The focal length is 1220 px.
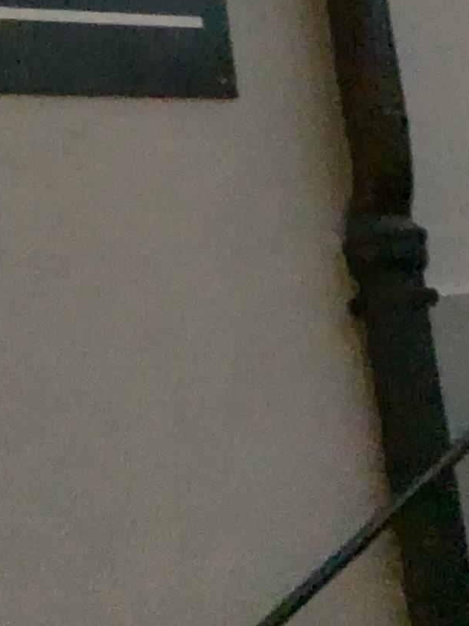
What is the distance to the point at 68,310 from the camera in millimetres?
1763

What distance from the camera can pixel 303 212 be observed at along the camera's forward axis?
194cm

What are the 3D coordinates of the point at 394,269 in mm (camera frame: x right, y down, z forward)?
(254, -68, 1929)

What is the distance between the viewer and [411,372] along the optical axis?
73.3 inches

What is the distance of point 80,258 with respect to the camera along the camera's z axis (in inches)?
70.3

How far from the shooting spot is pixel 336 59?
198 cm

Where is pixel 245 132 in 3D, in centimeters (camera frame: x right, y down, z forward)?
(2, -29, 193)

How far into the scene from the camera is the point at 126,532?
5.72 feet

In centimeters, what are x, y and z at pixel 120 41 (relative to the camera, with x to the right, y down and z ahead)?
(-18, -42, 187)

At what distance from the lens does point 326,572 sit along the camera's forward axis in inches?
72.4

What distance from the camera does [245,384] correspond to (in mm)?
1849

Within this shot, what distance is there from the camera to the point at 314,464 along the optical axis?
6.16 ft
